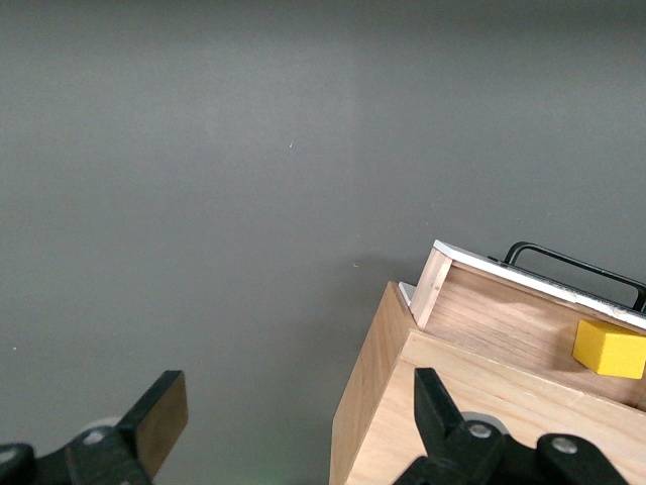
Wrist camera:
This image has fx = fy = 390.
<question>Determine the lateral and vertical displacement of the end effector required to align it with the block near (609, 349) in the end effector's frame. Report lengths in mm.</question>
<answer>The sideways and vertical offset from the gripper's axis to the block near (609, 349) is 298 mm to the right and 62 mm down.</answer>
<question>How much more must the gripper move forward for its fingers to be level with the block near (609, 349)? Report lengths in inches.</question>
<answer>About 8.9 in, forward only.</answer>
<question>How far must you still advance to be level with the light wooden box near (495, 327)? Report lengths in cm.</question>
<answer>29.0 cm ahead.</answer>
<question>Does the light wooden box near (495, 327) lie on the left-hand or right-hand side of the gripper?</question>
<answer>Right, as far as I can tell.</answer>
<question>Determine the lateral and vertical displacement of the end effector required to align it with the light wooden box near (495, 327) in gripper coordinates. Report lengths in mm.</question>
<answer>It's 208 mm to the right and 58 mm down in the gripper's frame.</answer>
